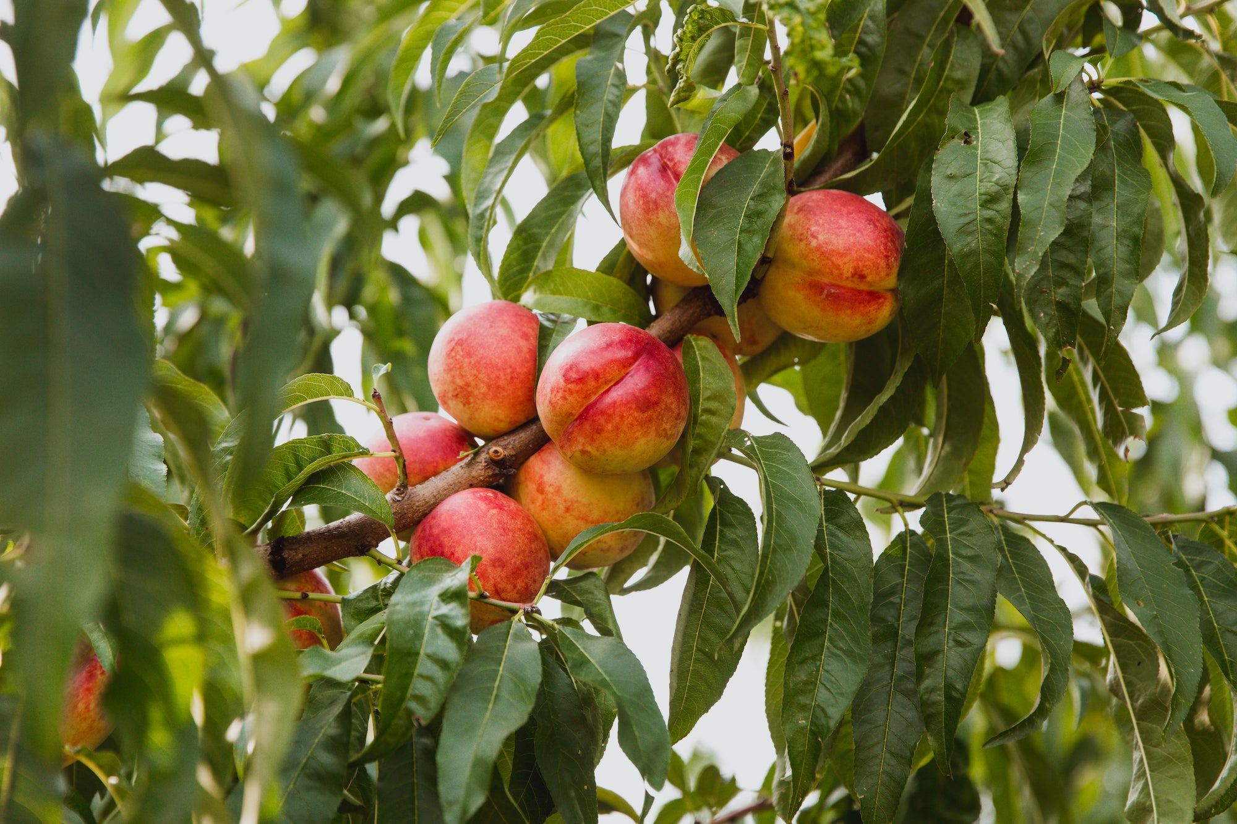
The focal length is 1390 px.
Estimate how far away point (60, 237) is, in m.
0.373
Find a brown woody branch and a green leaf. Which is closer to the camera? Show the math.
Brown woody branch: pixel (480, 463), depth ≈ 64.7 cm
Green leaf: pixel (829, 641), depth ≈ 57.5 cm
Depths: 57.5 < 64.7
Answer: green leaf
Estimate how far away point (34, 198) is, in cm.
37.7
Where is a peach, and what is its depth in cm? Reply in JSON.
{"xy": [612, 399], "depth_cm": 60.2}
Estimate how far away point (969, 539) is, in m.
0.609
